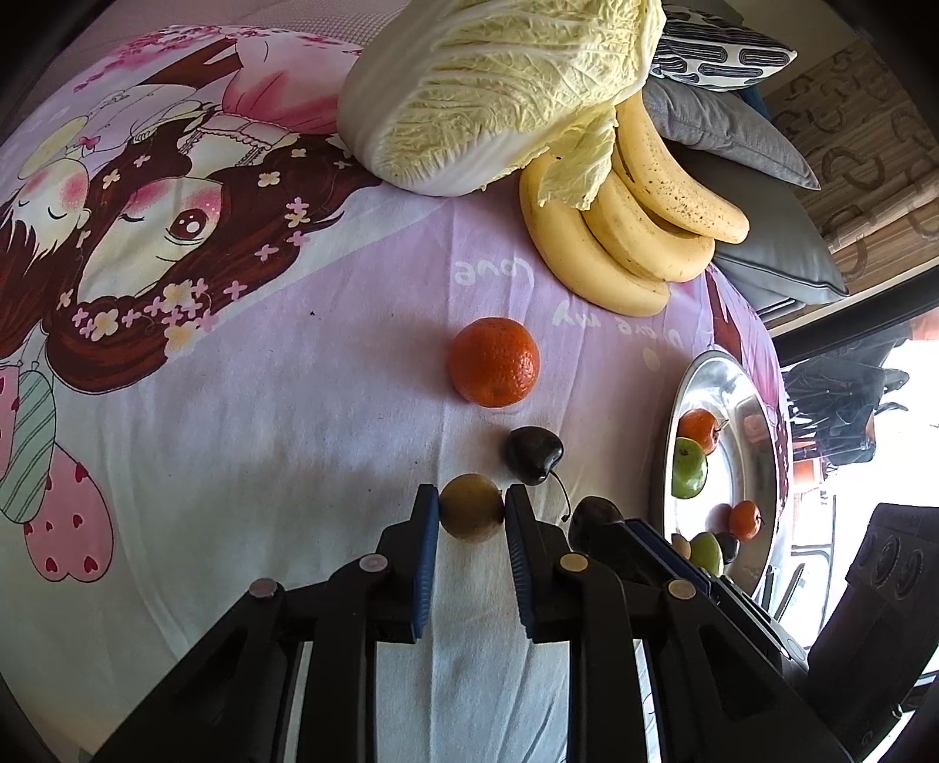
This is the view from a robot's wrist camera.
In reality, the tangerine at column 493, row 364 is 0.039 m wide.
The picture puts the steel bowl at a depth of 0.276 m.
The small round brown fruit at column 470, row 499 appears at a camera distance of 0.117 m.
